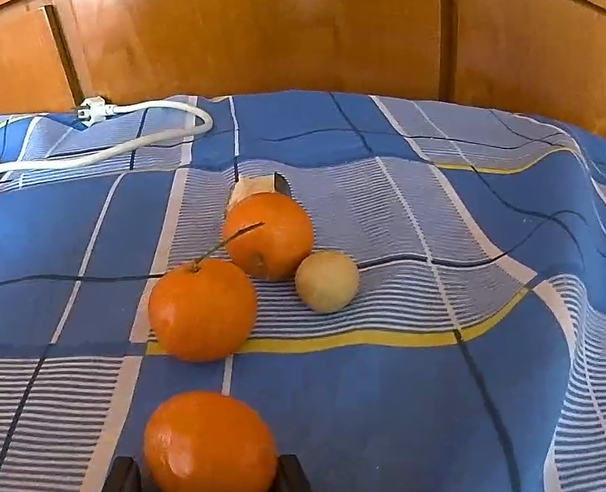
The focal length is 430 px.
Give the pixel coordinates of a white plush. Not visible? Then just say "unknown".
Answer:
unknown
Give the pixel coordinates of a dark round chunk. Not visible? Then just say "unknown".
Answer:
unknown
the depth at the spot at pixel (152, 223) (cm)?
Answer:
Roughly 23 cm.
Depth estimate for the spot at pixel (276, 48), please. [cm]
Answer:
Roughly 40 cm.
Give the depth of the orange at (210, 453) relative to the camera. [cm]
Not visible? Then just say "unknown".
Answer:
Roughly 9 cm.
